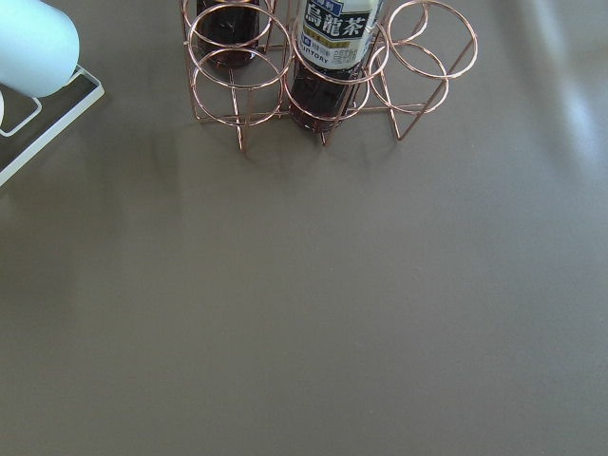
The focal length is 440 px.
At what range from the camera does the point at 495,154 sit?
51.5cm

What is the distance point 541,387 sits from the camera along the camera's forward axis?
1.453ft

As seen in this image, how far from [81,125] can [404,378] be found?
40.3cm

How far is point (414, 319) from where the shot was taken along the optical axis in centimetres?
44.1

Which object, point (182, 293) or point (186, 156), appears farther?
point (186, 156)

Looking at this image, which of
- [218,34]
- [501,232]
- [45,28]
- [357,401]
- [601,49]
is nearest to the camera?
[45,28]

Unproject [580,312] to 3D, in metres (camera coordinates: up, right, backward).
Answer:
(-0.088, 0.298, -0.475)

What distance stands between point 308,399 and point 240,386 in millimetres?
62

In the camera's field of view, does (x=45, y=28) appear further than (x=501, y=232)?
No

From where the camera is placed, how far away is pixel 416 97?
520mm

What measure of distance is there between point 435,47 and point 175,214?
37.6cm

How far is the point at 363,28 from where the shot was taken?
34.2 cm

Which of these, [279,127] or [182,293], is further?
[279,127]

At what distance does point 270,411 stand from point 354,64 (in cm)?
31.5

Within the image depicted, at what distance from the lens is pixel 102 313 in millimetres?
394

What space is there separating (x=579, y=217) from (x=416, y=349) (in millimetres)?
258

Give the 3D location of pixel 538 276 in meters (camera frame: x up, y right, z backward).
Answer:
(-0.050, 0.253, -0.478)

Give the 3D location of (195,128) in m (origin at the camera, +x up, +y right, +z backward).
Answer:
(0.106, -0.114, -0.461)

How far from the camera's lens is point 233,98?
47.7cm

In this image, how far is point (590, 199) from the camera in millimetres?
520

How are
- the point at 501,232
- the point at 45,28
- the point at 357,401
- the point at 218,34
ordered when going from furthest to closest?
the point at 501,232
the point at 218,34
the point at 357,401
the point at 45,28

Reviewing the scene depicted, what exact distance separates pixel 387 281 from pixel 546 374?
0.617ft

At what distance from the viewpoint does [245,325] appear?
41.2 cm
